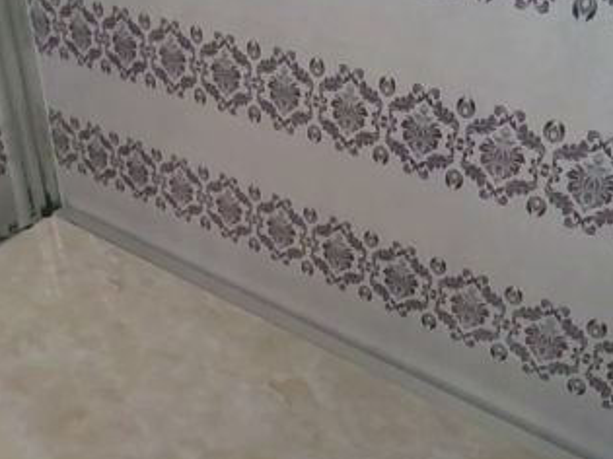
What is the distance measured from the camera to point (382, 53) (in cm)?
55.1

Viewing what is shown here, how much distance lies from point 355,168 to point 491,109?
12.4 cm

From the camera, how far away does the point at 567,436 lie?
0.60 metres

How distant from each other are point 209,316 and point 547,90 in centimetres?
35.2

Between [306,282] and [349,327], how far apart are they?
0.06 meters

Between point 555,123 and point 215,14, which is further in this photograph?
point 215,14

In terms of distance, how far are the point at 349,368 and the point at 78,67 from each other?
397 mm

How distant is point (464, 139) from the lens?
0.55 meters

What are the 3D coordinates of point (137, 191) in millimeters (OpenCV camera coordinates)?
(-177, -39, 788)

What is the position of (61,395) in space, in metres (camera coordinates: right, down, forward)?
(-0.202, 0.137, 0.607)

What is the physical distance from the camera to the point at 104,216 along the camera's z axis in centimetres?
84.4

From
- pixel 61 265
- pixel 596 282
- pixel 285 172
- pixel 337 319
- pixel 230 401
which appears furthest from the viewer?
pixel 61 265

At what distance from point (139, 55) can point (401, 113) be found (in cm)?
26.6

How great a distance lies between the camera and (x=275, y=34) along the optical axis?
596 millimetres

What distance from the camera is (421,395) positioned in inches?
24.64

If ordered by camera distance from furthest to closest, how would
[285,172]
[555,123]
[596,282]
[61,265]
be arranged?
[61,265]
[285,172]
[596,282]
[555,123]

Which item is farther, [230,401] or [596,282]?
[230,401]

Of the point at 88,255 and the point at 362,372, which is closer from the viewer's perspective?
the point at 362,372

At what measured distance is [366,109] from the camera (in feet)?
1.90

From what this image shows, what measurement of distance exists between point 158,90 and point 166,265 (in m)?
0.18

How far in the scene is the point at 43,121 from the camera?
32.51 inches

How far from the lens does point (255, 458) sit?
0.57 metres

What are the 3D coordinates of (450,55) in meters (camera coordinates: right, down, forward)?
(0.093, -0.114, 0.523)
